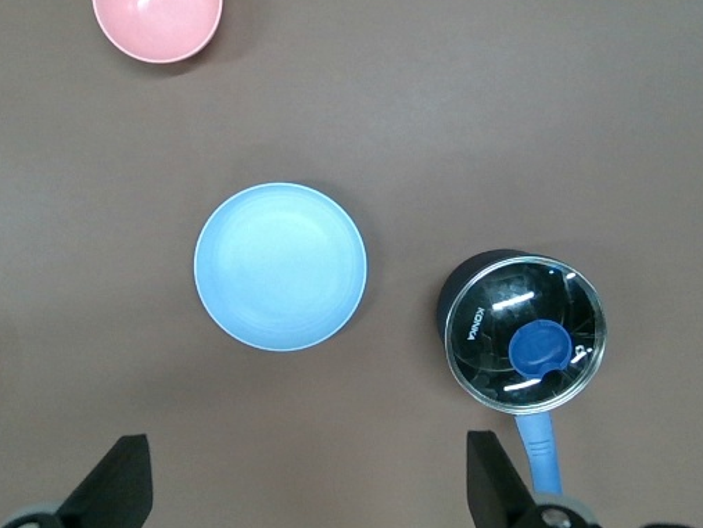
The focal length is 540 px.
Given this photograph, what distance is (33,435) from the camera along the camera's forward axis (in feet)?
2.214

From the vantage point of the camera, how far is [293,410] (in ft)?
2.205

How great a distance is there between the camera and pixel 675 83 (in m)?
0.608

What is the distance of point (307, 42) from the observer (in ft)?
1.971

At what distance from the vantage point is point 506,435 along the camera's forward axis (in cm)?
67.8

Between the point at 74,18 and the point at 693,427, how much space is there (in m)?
0.892

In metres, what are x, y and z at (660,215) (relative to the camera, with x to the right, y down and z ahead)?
(0.365, -0.058, 0.633)

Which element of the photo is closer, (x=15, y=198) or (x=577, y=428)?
(x=15, y=198)

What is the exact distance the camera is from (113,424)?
0.673 meters

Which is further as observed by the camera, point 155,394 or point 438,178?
point 155,394

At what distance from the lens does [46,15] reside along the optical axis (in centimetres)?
59.5

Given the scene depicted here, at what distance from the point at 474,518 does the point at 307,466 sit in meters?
0.579

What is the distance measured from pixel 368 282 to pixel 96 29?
0.428m

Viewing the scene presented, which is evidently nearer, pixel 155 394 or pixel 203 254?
pixel 203 254

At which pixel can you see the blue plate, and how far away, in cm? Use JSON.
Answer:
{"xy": [280, 266], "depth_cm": 63.8}

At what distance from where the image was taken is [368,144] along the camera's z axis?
620 mm

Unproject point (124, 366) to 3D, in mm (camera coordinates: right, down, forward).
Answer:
(-281, 127, 662)

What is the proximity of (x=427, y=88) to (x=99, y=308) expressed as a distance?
0.473 meters
